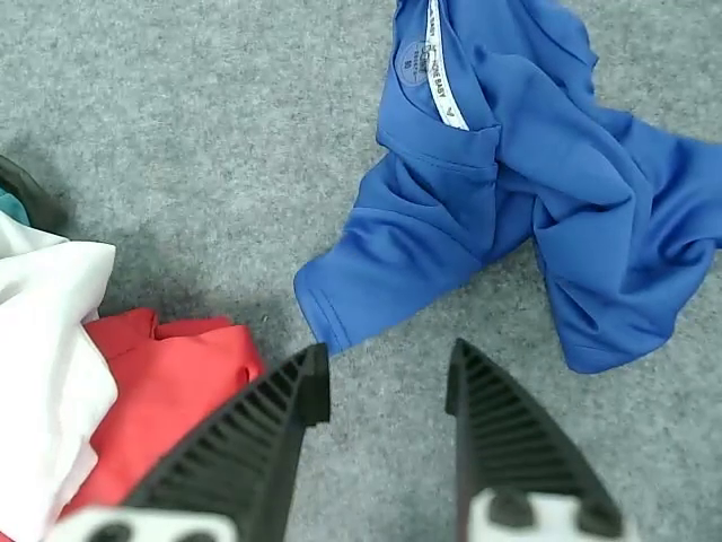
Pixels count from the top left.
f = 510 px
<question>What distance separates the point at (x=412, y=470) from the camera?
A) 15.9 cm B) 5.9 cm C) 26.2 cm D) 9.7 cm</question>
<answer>C</answer>
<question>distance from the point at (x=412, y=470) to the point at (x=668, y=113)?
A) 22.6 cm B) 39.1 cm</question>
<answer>A</answer>
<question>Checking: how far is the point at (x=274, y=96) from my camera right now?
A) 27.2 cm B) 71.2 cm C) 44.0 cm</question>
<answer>A</answer>
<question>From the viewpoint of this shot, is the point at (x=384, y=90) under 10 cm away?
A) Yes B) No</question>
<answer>B</answer>
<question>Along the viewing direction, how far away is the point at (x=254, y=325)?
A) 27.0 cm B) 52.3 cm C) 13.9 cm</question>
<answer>A</answer>
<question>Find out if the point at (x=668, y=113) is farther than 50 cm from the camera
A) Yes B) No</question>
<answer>B</answer>
